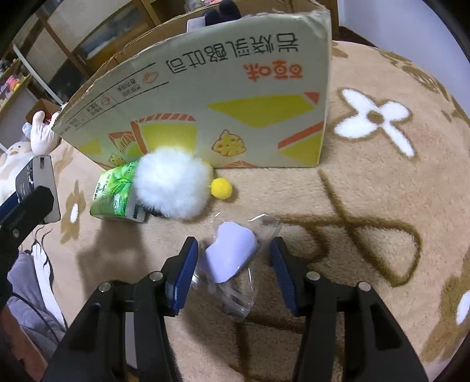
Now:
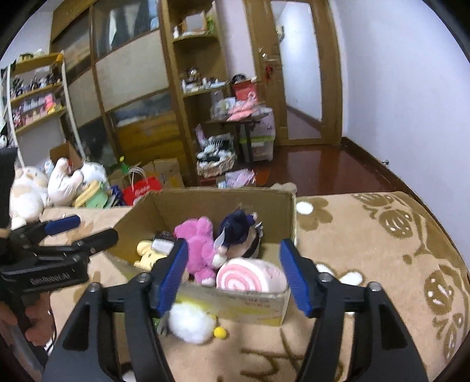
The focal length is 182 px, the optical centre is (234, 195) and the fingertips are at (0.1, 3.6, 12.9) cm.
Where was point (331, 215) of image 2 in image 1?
[346, 53]
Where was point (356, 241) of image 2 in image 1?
[384, 77]
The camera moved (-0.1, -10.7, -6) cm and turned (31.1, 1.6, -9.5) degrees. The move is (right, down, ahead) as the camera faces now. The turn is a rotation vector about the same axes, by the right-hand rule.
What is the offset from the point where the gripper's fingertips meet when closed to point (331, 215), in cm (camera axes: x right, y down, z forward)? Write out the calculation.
Match in image 1: (346, 53)
Lens distortion: too large to triangulate
Depth ~ 31.5 cm
Right of the camera ~ 18.9 cm
Down from the camera ~ 3.9 cm
Offset = (right, down, depth) - fingertips = (18.9, 3.9, 31.5) - (0.1, 3.6, 12.9) = (18.8, 0.3, 18.6) cm
Between the fingers? no
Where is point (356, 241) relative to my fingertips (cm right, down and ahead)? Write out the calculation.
Match in image 1: (384, 77)
Lens distortion: too large to triangulate
Depth ~ 25.1 cm
Right of the camera ~ 20.9 cm
Down from the camera ~ 7.8 cm
Offset = (right, down, depth) - fingertips = (20.9, 7.8, 25.1) - (0.1, 3.6, 12.9) = (20.8, 4.2, 12.2) cm
Between the fingers? no
